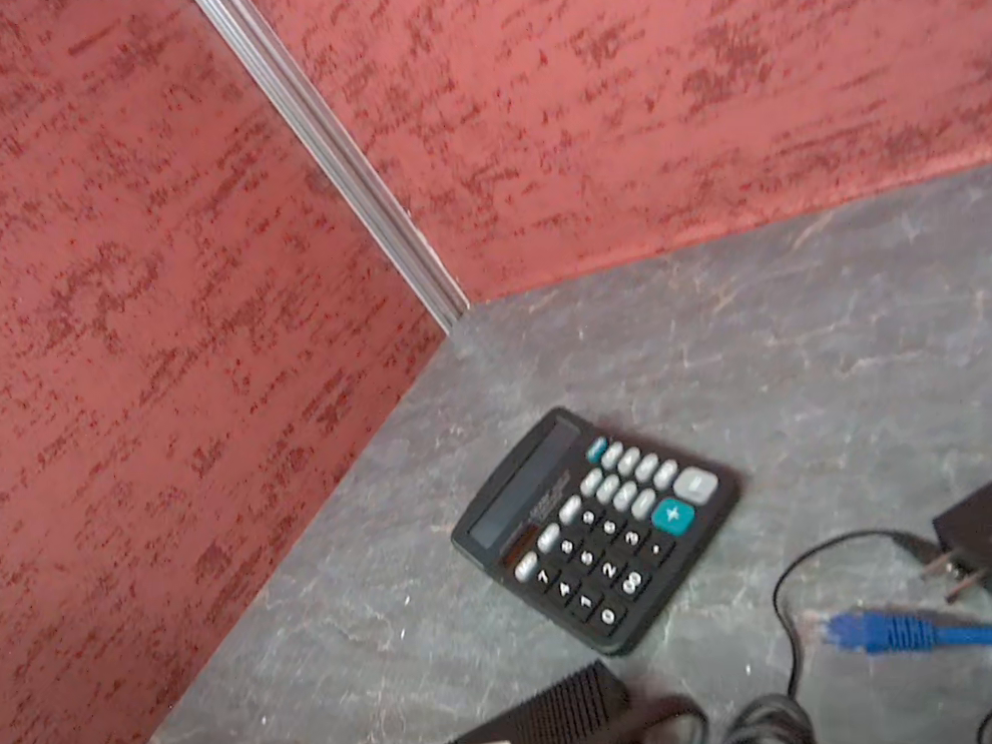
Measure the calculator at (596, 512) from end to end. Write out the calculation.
Real size ≈ 12.1 cm
Edge pixels: (532, 606), (646, 440)
Size in the image = √((646 - 532)² + (606 - 440)²) = 201 px
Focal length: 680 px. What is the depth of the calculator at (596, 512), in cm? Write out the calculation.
Depth = focal length × real size / size in the image = 680 × 12.1 / 201 = 40.9 cm
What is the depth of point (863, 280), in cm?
42.4
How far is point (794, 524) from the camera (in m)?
0.340
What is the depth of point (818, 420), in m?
0.374
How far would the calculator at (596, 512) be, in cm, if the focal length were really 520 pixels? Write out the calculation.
Depth = focal length × real size / size in the image = 520 × 12.1 / 201 = 31.3 cm
